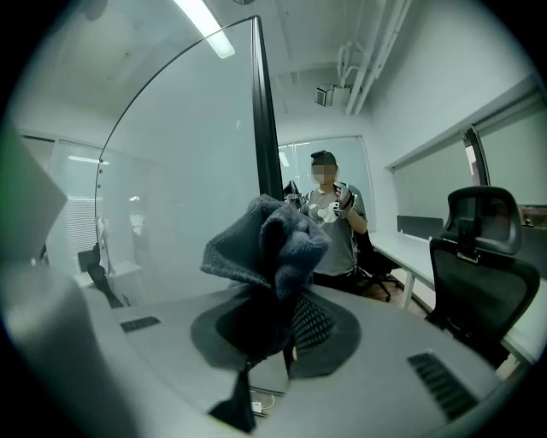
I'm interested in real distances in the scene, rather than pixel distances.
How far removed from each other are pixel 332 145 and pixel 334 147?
0.04 meters

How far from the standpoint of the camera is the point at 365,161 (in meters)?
1.76

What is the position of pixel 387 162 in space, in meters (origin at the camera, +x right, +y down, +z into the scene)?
(1.733, -0.929, 1.592)

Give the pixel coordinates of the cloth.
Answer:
[269, 244]

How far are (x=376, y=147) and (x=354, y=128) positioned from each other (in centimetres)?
48.5

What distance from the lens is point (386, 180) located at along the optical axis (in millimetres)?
1680

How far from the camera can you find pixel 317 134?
6.143 feet

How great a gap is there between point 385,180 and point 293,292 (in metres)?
2.44

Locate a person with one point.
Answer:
(334, 222)

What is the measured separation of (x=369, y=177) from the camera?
1.78 meters

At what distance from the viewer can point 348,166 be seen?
1.84 metres

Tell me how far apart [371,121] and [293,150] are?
1.50 m

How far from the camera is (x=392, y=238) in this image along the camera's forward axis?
4.301 ft

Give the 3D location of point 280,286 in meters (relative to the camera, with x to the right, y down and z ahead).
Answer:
(0.001, 0.047, 0.086)

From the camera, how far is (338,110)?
1718 mm

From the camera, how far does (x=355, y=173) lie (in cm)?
183.0
